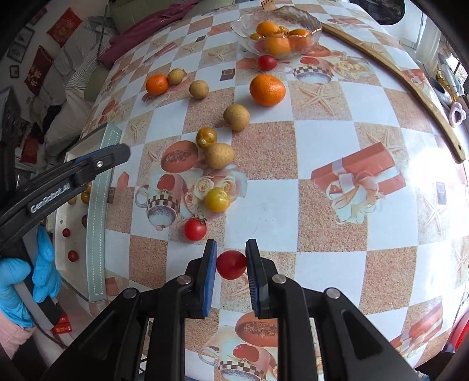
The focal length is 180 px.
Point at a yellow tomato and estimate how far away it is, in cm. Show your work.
Position in the image: (217, 199)
Edges: (208, 192), (226, 209)
Span in the image = √((226 − 208)² + (209 − 192)²) = 25 px
Physical span ≈ 2.2 cm
Depth = focal length × physical span ÷ span in the image = 180 × 2.2 ÷ 25 = 15.8 cm
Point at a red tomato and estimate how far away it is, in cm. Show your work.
Position in the image: (196, 226)
Edges: (184, 226), (206, 232)
Span in the image = √((206 − 184)² + (232 − 226)²) = 23 px
Physical span ≈ 2.1 cm
Depth = focal length × physical span ÷ span in the image = 180 × 2.1 ÷ 23 = 16.4 cm
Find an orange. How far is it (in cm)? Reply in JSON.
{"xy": [267, 90], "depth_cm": 15.0}
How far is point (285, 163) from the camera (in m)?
0.159
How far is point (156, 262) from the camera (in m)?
0.185
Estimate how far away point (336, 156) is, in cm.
14.4
